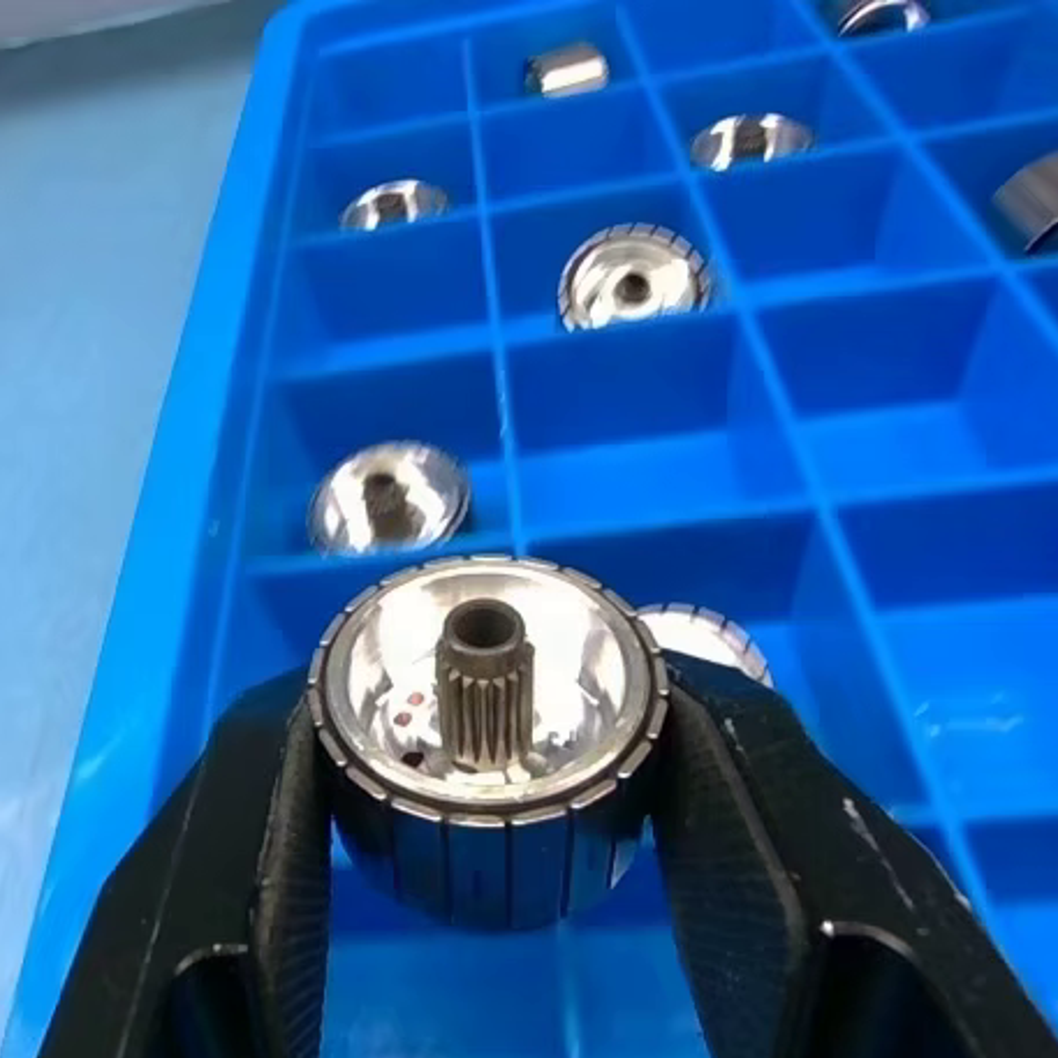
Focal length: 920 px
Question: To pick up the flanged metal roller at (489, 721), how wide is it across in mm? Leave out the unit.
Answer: 31

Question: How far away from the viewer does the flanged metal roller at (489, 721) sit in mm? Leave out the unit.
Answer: 85

